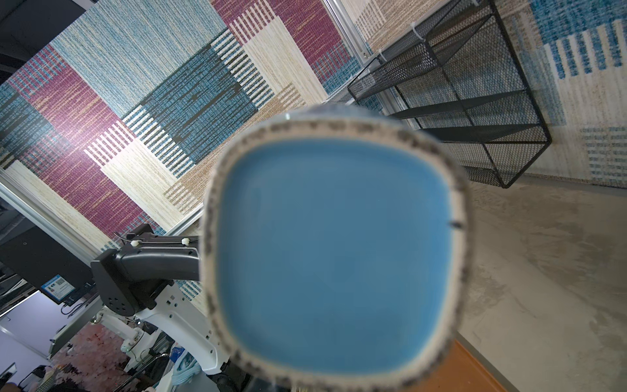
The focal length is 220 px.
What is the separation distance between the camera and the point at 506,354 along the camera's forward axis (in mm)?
307

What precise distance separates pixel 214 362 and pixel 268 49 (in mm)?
758

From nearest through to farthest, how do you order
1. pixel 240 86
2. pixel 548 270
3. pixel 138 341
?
pixel 548 270 → pixel 240 86 → pixel 138 341

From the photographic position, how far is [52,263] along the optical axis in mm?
699

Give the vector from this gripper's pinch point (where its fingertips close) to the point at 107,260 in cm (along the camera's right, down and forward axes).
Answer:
(-31.3, 4.8, 24.7)

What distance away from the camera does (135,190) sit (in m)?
0.67

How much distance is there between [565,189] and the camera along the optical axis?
0.42 meters

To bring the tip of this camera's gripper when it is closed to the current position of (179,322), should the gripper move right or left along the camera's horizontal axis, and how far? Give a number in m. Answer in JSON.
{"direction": "left", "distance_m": 0.247}

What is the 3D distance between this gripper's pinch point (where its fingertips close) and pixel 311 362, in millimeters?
35

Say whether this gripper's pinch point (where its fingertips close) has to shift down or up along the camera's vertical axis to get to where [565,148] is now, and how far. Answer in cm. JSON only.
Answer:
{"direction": "up", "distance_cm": 12.9}

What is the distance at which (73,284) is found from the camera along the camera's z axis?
723 millimetres

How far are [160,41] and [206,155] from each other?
0.31 metres

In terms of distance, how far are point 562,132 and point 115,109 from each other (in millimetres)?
1043

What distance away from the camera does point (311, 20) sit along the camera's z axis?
2.193 ft

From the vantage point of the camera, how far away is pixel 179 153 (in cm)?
67.6

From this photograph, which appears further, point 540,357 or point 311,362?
point 540,357

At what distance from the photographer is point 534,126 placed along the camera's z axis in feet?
1.35

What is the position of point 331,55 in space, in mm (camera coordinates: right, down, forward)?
(71, -410, 702)

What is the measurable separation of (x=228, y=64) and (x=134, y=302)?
60.4 cm

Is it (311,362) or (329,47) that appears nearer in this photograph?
(311,362)

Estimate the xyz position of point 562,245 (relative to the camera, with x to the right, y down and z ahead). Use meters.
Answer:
(0.410, 0.079, 0.356)

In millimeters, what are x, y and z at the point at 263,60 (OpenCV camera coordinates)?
(-140, -377, 669)

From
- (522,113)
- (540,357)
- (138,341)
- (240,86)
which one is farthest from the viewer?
(138,341)

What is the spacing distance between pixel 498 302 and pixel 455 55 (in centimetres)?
46.3

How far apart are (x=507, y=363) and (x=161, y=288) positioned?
558mm

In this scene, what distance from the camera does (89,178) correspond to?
2.106 feet

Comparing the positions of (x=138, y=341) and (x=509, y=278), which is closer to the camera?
(x=509, y=278)
